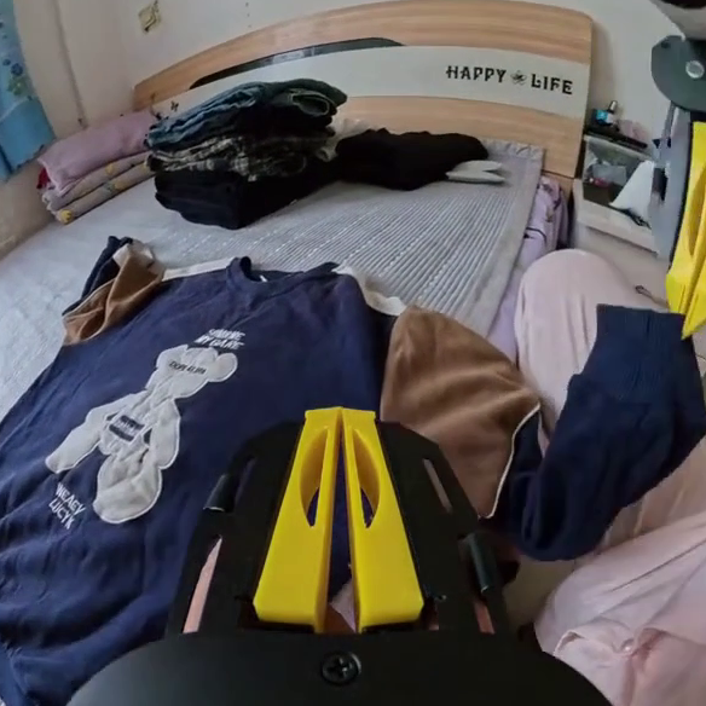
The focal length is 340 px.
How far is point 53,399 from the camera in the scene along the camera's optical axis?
0.36 m

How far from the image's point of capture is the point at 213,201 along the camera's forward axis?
0.68 m

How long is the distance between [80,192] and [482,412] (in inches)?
69.20

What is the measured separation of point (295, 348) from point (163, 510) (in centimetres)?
20.4

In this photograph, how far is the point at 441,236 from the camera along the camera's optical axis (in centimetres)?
55.4

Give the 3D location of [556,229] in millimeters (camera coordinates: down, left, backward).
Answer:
(-278, -433, -637)

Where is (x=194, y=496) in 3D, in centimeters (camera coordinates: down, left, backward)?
(11.6, 13.3, -24.7)

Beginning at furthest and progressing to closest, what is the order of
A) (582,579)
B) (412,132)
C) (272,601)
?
1. (412,132)
2. (582,579)
3. (272,601)

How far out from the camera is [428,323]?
0.36m

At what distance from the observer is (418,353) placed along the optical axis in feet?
1.08

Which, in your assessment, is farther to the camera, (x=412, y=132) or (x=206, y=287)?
(x=412, y=132)

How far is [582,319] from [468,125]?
842 millimetres

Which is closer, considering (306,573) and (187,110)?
(306,573)

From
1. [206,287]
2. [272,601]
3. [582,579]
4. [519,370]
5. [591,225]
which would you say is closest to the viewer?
[272,601]

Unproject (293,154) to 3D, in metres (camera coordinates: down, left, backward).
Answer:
(-0.452, 0.132, -0.699)

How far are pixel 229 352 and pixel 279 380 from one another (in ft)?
0.27

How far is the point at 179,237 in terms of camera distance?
2.317 ft

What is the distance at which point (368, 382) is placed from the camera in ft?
1.02

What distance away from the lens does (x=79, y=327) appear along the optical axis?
0.46 meters

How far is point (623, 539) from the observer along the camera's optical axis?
21.6 cm

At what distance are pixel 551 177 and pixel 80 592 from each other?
1204mm

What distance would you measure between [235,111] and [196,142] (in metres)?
0.15
